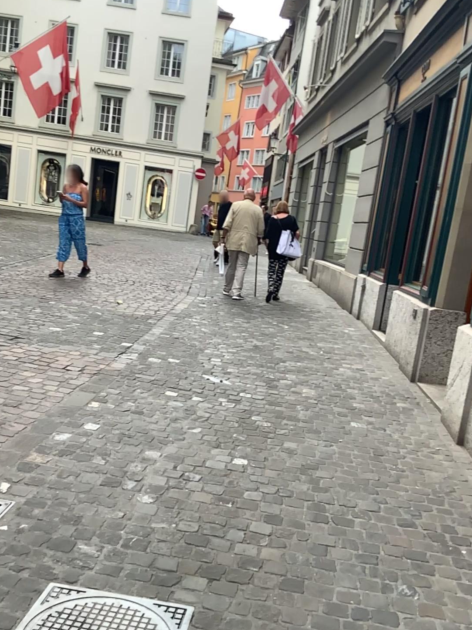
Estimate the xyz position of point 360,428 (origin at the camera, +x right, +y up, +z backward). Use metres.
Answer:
(0.82, -0.74, -4.56)

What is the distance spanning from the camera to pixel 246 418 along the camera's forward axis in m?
4.50

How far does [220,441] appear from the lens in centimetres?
402

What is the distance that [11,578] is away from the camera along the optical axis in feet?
7.86

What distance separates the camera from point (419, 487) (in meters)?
3.64

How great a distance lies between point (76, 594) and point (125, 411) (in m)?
2.00

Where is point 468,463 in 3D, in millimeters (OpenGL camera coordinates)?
(1360, -872, -4051)

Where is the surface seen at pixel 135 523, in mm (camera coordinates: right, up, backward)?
(-423, -874, -2900)

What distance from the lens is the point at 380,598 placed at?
2.52 meters

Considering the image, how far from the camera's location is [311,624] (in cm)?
231

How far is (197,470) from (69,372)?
1.74 meters

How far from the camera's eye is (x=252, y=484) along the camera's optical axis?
346 centimetres

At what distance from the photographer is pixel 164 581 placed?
2472mm

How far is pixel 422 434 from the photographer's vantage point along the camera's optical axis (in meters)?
4.57
